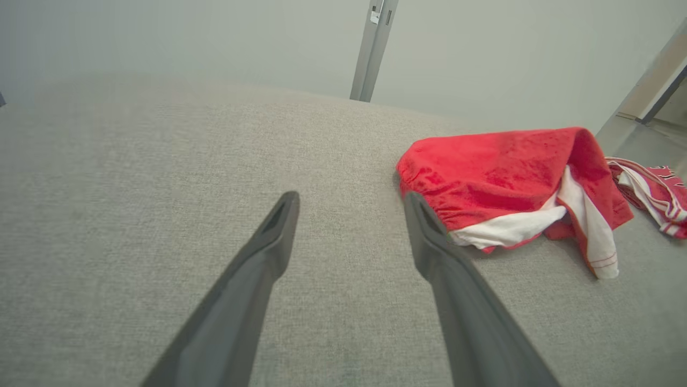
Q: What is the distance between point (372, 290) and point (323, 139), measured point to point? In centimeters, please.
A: 19.3 cm
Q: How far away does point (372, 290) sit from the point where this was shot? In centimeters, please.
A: 19.1 cm
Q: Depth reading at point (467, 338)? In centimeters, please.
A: 6.2 cm
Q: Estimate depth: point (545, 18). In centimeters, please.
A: 73.5 cm
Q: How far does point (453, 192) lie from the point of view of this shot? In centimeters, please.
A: 23.0 cm
